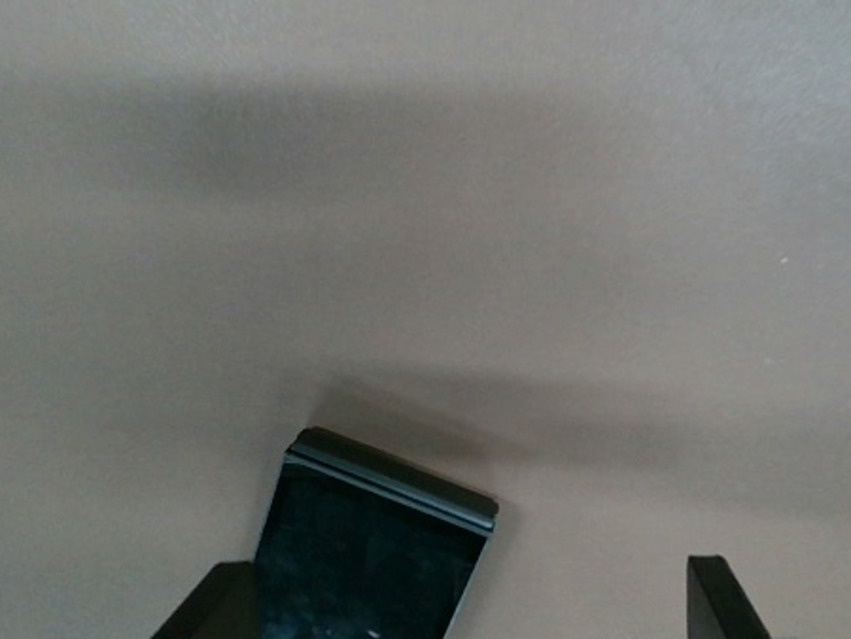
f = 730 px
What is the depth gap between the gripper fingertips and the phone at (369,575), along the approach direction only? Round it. approximately 7 cm
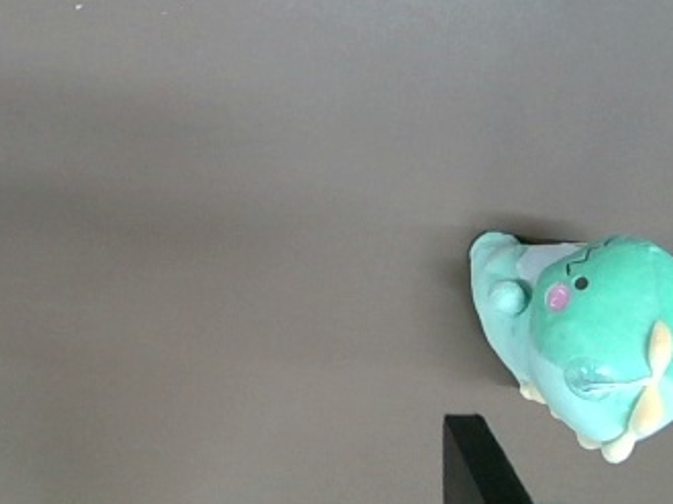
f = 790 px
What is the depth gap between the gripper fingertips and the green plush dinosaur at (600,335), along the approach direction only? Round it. approximately 28 cm
